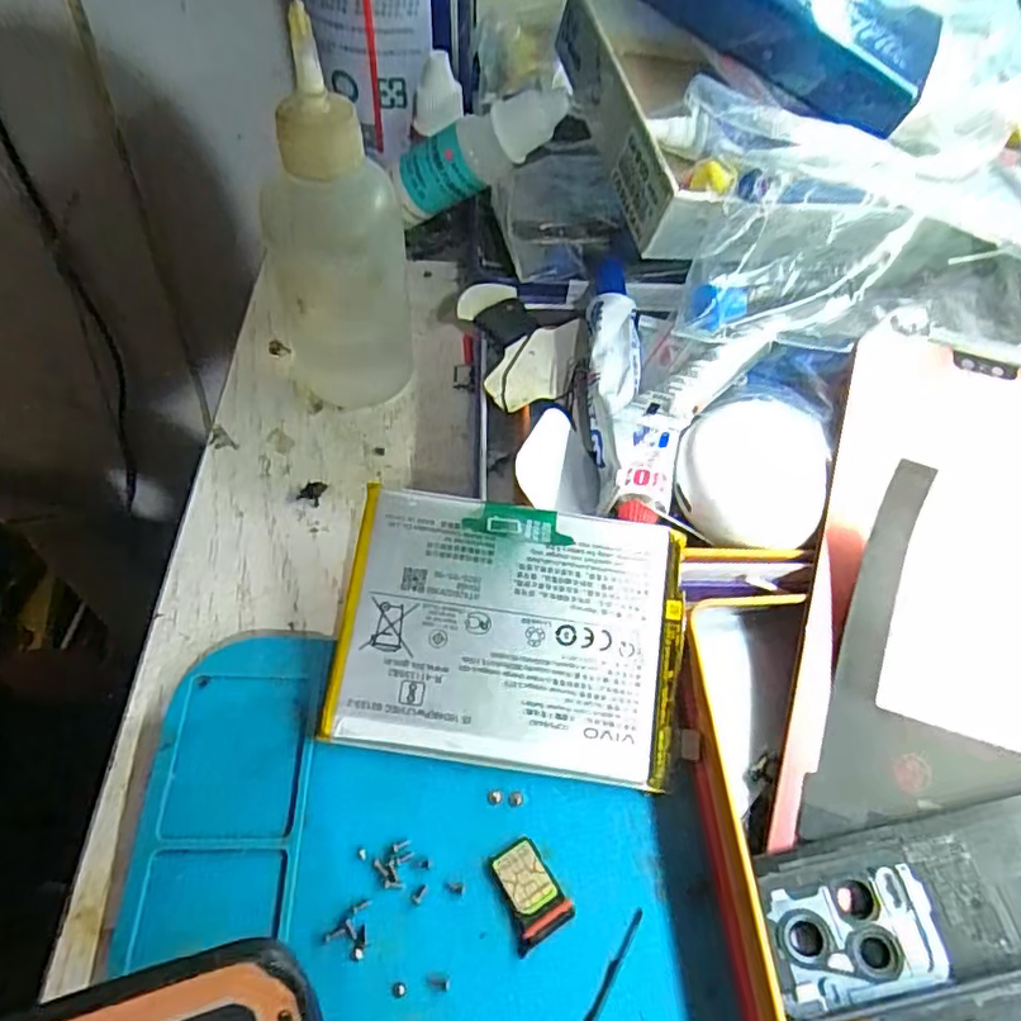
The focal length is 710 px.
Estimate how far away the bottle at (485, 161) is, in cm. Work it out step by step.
Edges: (396, 194), (570, 99)
Actual span ≈ 6.9 cm
Apparent span = sqrt((570 - 396)^2 + (194 - 99)^2) = 198 px
Depth = focal length * actual span / apparent span = 710 * 6.9 / 198 = 24.7 cm
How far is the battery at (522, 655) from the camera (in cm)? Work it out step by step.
Edges: (342, 608), (681, 662)
Actual span ≈ 8.1 cm
Apparent span = sqrt((681 - 342)^2 + (662 - 608)^2) = 343 px
Depth = focal length * actual span / apparent span = 710 * 8.1 / 343 = 16.8 cm
